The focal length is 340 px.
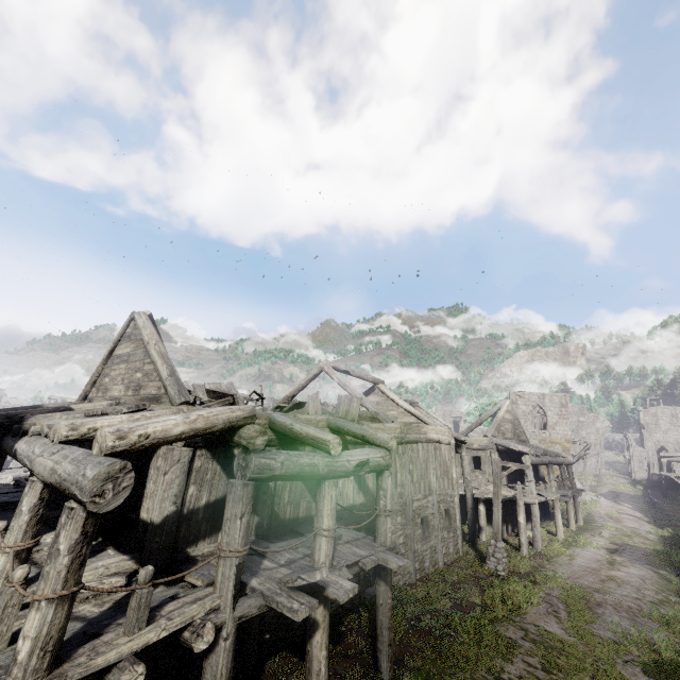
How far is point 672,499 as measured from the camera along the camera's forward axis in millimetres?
40125

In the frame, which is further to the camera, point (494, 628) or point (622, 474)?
point (622, 474)

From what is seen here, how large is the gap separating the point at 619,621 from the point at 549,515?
2024cm

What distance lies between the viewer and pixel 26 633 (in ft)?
12.5

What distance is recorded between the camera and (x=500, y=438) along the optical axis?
24891mm

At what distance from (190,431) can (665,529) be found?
129 ft

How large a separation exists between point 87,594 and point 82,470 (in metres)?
2.97

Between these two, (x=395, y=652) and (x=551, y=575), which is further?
(x=551, y=575)

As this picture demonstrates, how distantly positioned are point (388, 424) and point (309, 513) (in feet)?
16.6

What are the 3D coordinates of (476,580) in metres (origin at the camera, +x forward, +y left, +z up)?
(13.78, -5.53, -9.75)

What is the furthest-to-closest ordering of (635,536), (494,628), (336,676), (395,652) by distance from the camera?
1. (635,536)
2. (494,628)
3. (395,652)
4. (336,676)

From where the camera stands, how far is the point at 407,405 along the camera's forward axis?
64.1 ft

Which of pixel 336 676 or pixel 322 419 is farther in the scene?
pixel 322 419

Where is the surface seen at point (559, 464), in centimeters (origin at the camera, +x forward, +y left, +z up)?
(2642, -1705, -970)

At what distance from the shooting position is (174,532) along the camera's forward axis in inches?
270

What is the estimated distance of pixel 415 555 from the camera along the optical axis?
13.5 metres

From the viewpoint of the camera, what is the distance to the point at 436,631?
9.82 metres

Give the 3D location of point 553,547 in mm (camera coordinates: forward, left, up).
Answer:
(19547, -12247, -11942)

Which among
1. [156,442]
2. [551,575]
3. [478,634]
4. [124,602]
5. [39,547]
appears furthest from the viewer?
[551,575]

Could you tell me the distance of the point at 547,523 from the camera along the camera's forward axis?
26281 mm

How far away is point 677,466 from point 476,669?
200 ft

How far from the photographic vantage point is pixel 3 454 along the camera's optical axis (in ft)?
27.6

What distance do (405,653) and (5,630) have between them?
8.60 metres
